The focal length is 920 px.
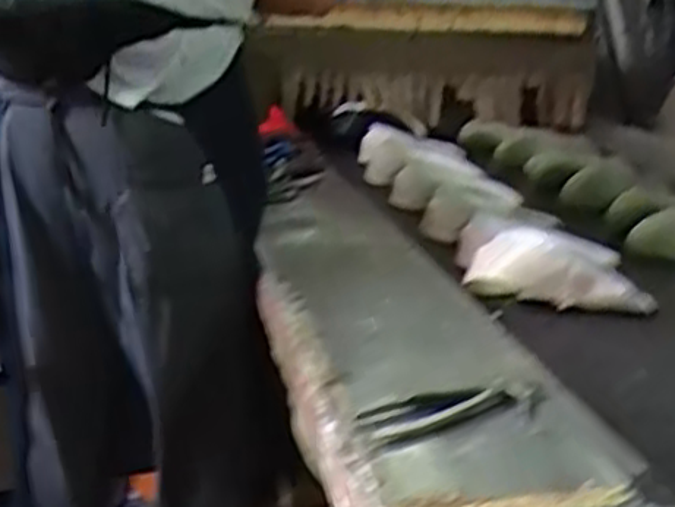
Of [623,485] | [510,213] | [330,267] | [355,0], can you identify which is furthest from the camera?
[355,0]

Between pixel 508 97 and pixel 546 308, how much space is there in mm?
1331

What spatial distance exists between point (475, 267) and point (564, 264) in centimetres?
12.2

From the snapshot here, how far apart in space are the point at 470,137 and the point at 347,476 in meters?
1.829

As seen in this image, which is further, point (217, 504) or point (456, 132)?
point (456, 132)

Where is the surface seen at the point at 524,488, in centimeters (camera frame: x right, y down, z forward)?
(14.7, 18.4, 72.5)

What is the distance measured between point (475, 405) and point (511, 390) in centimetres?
4.2

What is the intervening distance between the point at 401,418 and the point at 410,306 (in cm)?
29.2

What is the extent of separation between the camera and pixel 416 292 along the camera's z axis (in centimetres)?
114.8

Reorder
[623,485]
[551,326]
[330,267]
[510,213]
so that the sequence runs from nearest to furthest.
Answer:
[623,485]
[551,326]
[330,267]
[510,213]

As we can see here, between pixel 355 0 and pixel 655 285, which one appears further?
pixel 355 0

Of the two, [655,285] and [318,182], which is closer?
[655,285]

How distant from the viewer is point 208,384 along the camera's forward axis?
1.431 meters

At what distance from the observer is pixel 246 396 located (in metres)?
1.474

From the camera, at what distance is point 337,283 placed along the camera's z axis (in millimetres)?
1280

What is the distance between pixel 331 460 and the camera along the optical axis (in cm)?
76.6

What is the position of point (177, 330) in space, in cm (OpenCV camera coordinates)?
(-22.2, 10.7, 127.8)

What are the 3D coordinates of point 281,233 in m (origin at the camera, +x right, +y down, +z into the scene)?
(-0.088, -0.031, 1.450)

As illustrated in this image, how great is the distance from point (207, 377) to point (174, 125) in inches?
17.28

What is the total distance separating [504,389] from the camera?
0.867 meters

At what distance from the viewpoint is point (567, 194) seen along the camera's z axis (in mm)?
1815

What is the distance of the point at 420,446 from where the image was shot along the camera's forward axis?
0.794 metres

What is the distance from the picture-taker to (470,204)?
160.6cm
